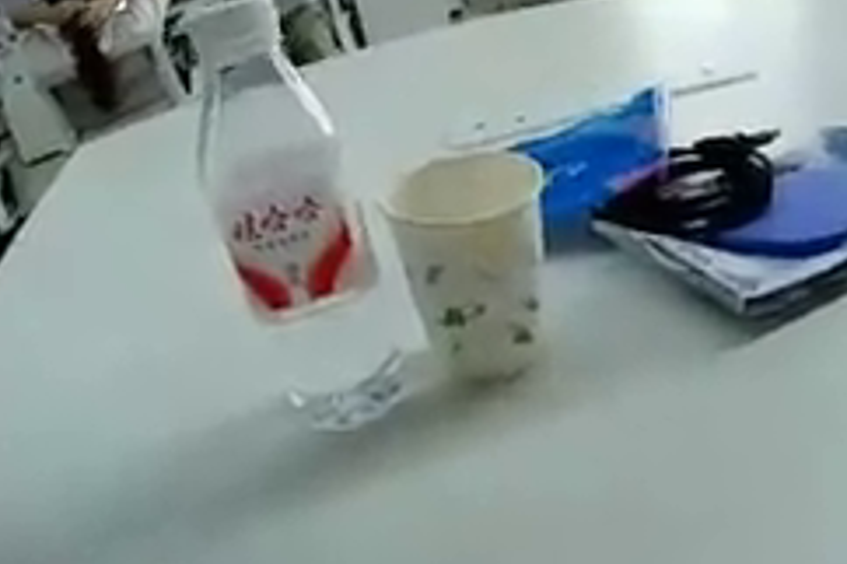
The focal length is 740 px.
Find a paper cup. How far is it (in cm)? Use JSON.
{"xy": [449, 250], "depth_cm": 27.9}
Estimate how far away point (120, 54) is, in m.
1.992
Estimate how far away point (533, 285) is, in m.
0.301
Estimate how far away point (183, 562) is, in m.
0.259
